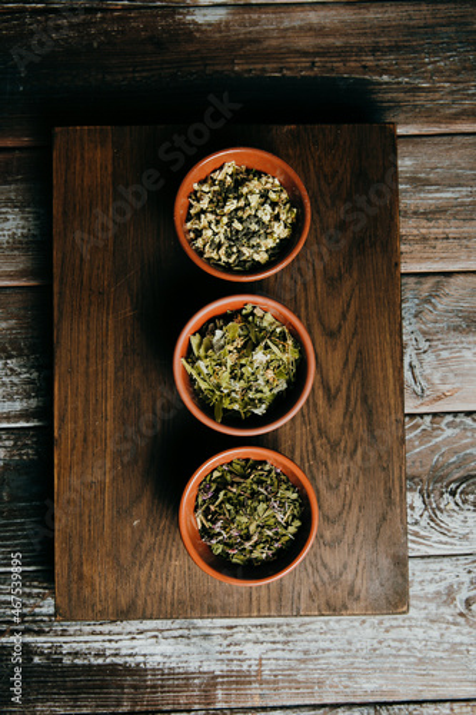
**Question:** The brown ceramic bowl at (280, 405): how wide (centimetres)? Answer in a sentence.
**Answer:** A gripper closing on the brown ceramic bowl at (280, 405) needs an opening of about 9.3 cm.

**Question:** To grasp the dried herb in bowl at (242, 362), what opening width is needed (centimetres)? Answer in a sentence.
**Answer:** The dried herb in bowl at (242, 362) is roughly 7.4 cm across.

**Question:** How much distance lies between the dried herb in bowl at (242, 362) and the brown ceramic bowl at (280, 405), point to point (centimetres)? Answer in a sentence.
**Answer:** Taking depth into account, the dried herb in bowl at (242, 362) and the brown ceramic bowl at (280, 405) are 3.9 cm apart.

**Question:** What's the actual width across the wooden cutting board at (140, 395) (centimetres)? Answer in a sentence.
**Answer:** Measured across, the wooden cutting board at (140, 395) comes to 25.2 cm.

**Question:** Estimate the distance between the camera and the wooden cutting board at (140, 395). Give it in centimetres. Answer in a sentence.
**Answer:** The range from the camera to the wooden cutting board at (140, 395) is 51.2 cm.

